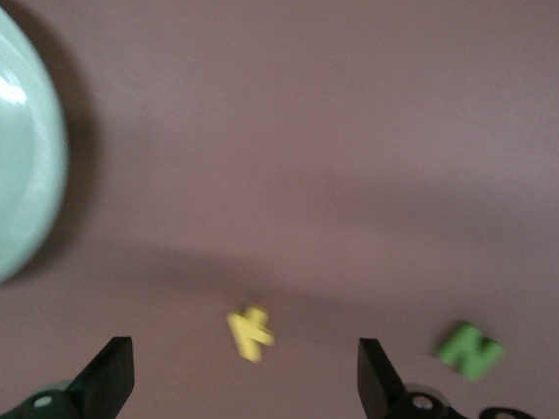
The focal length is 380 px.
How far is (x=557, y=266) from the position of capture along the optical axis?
0.25 metres

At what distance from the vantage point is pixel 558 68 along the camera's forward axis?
0.754 ft

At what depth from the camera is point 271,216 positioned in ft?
0.81

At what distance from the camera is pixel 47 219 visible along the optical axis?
221 millimetres

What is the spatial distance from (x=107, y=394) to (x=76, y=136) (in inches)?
6.77

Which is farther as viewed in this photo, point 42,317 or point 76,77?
point 42,317

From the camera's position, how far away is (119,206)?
24.6cm

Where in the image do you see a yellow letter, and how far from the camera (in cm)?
(250, 330), 25.1 cm

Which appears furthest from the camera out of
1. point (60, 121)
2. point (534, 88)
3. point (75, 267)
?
point (75, 267)

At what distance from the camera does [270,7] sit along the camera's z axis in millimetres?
225

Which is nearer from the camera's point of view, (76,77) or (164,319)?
(76,77)

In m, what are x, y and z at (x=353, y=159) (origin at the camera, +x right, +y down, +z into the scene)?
(0.046, -0.031, 0.240)

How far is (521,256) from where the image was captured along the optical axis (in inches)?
9.83

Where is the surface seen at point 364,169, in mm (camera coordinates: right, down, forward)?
(53, -25, 241)

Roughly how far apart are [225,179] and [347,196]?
0.08 m

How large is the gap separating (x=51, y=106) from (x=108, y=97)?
0.04 m

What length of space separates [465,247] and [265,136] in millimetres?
147

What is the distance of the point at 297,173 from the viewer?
242 mm
